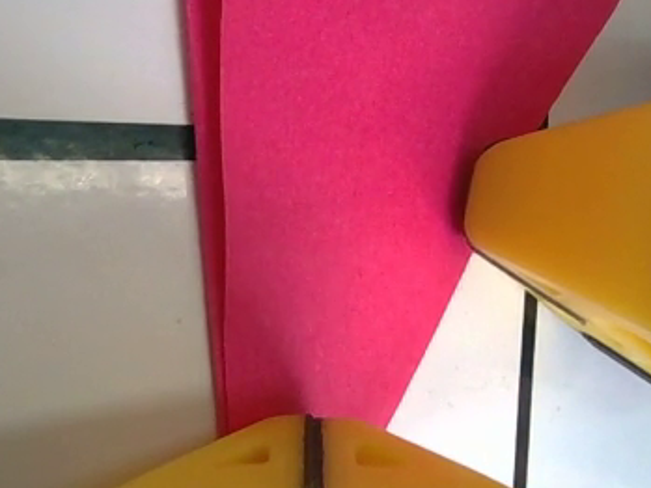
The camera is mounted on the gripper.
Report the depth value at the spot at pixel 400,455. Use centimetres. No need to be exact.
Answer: 8 centimetres
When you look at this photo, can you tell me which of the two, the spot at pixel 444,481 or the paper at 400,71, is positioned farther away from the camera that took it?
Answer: the paper at 400,71
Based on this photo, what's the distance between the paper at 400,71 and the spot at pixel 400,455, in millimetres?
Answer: 50 millimetres
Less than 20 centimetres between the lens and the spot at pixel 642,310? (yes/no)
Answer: yes
